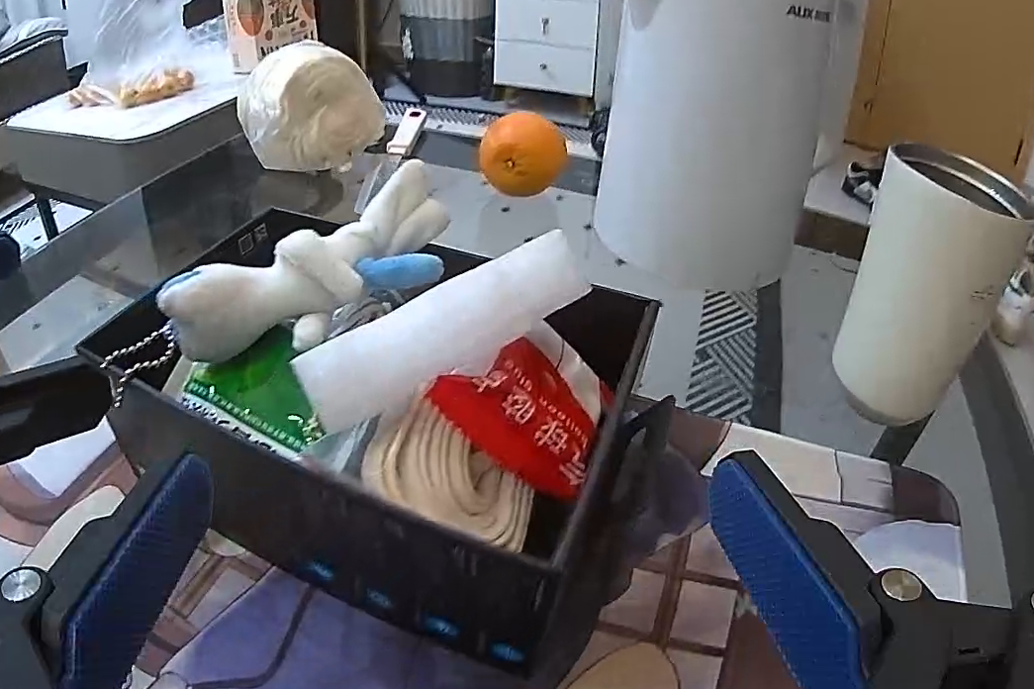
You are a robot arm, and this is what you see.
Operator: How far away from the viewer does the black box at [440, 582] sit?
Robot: 14.7 cm
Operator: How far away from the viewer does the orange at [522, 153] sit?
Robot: 42.1 cm
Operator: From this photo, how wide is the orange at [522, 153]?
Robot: 6.4 cm
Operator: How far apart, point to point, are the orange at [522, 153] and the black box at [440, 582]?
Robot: 32.7 cm
